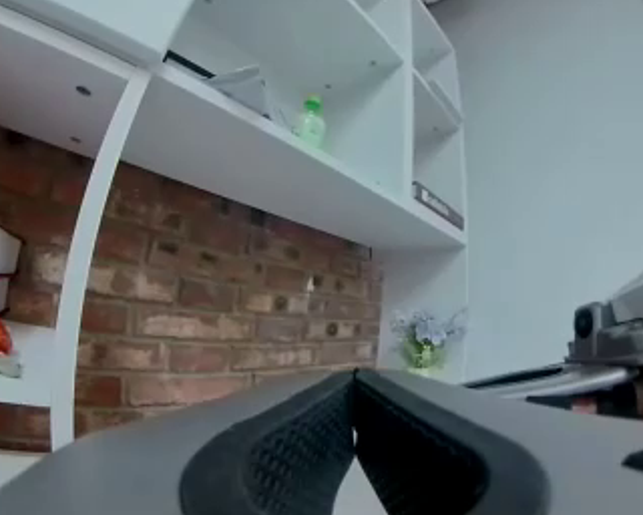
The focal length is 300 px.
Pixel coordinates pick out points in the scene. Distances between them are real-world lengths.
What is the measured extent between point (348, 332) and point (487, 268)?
0.50 meters

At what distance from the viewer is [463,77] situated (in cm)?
106.3

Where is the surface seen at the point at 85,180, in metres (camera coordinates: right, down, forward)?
(-0.378, -0.113, 0.410)

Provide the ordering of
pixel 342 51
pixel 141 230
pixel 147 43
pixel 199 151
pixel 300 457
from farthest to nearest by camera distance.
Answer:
pixel 342 51
pixel 141 230
pixel 199 151
pixel 147 43
pixel 300 457

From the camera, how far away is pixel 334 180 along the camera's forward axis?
39.3 centimetres

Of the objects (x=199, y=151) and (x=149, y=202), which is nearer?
(x=199, y=151)

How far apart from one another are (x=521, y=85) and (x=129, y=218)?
50.71 inches

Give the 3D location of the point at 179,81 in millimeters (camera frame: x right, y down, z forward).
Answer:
(-127, -150, 228)

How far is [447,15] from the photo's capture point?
1.16 meters

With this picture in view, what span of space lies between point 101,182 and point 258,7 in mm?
458

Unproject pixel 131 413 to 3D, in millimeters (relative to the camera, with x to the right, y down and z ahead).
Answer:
(-318, 264, 446)

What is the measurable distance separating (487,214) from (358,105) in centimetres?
61.9

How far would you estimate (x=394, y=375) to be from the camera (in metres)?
0.10

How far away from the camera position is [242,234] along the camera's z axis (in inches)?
24.05

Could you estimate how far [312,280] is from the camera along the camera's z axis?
739mm

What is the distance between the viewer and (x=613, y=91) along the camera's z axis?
0.65m

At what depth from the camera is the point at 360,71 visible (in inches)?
22.35

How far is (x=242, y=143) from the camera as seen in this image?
1.062 ft

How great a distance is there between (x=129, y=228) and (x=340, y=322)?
0.55 metres

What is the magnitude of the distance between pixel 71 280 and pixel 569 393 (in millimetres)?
286

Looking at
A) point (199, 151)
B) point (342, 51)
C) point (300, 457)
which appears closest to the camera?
point (300, 457)

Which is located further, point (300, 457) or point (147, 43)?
point (147, 43)

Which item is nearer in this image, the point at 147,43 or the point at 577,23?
the point at 147,43
